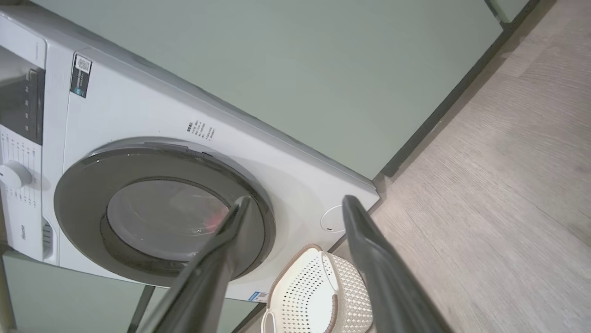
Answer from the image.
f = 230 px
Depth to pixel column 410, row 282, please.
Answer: It's 6.3 cm away.
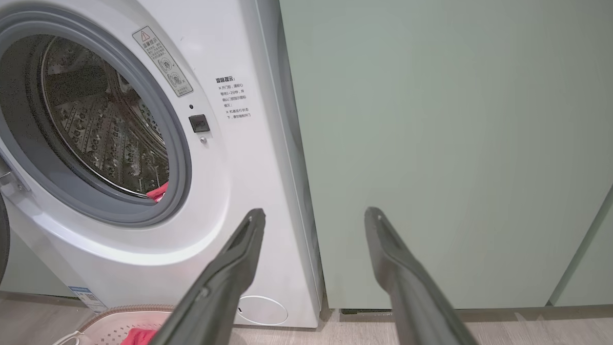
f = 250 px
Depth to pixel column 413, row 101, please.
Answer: It's 30.1 cm away.
